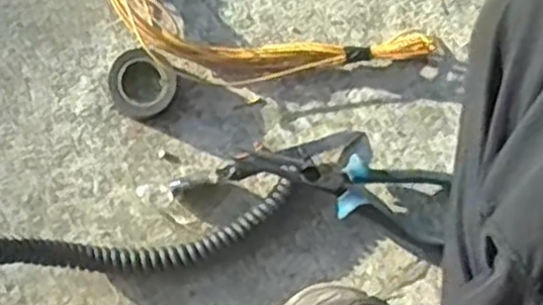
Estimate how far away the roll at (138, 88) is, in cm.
61.8
